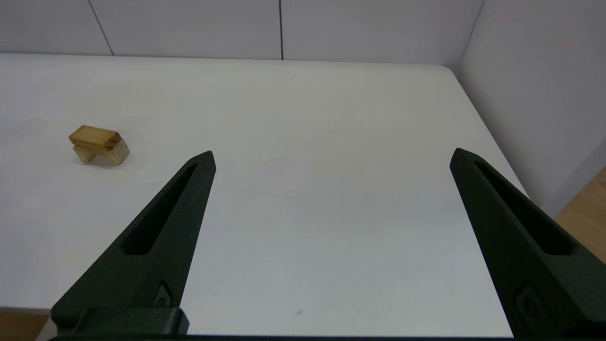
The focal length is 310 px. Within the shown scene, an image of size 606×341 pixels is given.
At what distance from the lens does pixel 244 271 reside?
1.034 feet

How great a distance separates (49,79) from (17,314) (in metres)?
0.530

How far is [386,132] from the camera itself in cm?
49.0

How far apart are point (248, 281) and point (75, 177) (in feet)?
0.979

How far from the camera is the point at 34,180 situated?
411mm

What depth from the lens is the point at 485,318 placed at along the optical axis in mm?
281

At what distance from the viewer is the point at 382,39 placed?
25.18 inches

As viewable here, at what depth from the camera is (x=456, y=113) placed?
1.750 ft

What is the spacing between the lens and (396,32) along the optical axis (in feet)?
2.063

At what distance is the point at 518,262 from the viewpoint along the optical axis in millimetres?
83

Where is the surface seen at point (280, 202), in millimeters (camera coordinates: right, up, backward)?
(-28, -37, -383)

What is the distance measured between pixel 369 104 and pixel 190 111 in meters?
0.320

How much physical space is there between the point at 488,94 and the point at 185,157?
1.767 ft

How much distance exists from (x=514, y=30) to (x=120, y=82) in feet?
2.378

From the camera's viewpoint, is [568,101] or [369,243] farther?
[568,101]

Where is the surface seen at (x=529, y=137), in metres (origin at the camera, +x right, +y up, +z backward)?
(0.333, 0.053, -0.447)

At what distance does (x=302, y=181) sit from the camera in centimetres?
41.1

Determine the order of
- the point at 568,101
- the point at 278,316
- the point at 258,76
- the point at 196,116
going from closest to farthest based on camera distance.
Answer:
1. the point at 278,316
2. the point at 568,101
3. the point at 196,116
4. the point at 258,76

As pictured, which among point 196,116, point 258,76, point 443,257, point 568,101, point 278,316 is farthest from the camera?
point 258,76

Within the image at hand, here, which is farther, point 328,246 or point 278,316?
point 328,246

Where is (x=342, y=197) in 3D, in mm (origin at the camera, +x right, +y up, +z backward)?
(49, -32, -390)

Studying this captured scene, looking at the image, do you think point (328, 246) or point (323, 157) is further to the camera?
point (323, 157)

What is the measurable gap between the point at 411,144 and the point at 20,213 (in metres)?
0.529
